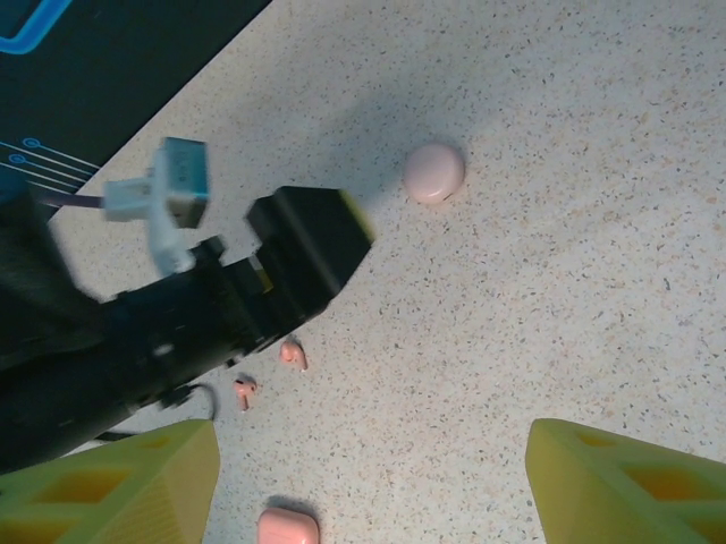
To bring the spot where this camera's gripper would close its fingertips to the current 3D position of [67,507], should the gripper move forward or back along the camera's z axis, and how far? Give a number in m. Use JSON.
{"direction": "back", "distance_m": 0.034}

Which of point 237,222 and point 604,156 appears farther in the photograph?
point 237,222

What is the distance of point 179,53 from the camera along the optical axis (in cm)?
52.0

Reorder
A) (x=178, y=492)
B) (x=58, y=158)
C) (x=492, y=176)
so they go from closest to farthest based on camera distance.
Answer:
(x=178, y=492) < (x=492, y=176) < (x=58, y=158)

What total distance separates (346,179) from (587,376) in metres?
0.255

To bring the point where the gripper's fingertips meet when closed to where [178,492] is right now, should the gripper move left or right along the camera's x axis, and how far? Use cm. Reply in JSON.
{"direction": "left", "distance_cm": 3.4}

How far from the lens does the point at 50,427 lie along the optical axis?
0.170 meters

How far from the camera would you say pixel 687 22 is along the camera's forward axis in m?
0.290

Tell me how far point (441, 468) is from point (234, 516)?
0.222m

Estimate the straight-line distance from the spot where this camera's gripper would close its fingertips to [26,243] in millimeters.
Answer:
136

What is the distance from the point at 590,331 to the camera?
0.293 metres

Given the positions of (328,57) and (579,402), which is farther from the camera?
(328,57)

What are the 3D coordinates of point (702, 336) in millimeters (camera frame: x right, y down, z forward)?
(203, 36, 263)

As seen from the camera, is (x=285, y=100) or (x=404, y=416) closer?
(x=404, y=416)

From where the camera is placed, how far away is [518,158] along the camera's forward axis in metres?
0.333

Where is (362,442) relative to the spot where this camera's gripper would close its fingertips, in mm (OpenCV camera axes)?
(-3, 102, 272)

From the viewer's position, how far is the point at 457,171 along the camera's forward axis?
1.115 feet

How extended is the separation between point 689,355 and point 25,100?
68.6 centimetres

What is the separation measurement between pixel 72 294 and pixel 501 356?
0.265 m

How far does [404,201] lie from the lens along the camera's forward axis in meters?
0.377

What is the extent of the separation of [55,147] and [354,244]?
55.5 centimetres

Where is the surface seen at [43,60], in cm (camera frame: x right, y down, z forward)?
(-34.8, -23.4, 47.6)

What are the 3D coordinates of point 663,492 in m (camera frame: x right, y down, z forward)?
(0.048, 0.035, 0.070)

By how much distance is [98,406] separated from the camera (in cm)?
18.2

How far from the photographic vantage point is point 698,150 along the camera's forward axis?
27.7 centimetres

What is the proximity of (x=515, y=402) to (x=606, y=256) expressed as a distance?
0.117 metres

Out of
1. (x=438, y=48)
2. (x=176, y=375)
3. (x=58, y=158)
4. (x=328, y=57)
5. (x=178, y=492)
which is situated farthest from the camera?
(x=58, y=158)
